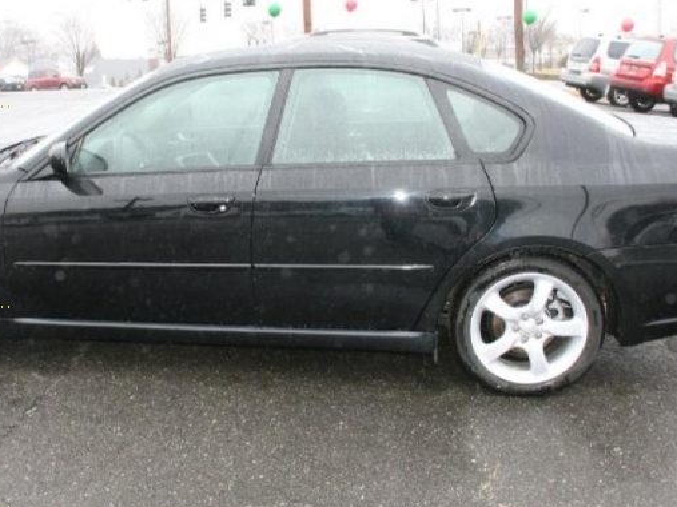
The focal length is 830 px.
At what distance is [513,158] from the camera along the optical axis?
3.61 meters

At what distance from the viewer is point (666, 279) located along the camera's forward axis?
3.64 m

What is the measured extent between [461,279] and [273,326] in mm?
844

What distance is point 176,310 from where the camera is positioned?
12.2 ft

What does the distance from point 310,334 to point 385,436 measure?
1.88 ft

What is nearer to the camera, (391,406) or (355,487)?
(355,487)

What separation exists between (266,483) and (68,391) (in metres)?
1.22

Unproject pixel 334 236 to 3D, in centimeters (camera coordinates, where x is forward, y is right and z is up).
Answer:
(357, -2, 7)

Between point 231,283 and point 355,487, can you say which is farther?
point 231,283

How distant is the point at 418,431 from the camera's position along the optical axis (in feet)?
11.3

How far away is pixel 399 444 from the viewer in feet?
10.9

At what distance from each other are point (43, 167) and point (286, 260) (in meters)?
1.21

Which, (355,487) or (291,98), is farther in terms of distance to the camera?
(291,98)

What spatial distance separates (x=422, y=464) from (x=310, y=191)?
1.20m

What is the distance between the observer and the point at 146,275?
366cm

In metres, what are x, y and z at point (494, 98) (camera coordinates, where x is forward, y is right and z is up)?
(3.69, 0.67, 0.68)

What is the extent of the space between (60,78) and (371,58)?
2027 inches

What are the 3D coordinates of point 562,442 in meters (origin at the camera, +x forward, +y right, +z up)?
(3.39, 0.88, -0.74)

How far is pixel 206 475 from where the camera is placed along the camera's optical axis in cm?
306

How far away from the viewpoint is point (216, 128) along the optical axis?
12.2 feet

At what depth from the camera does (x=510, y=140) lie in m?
3.65
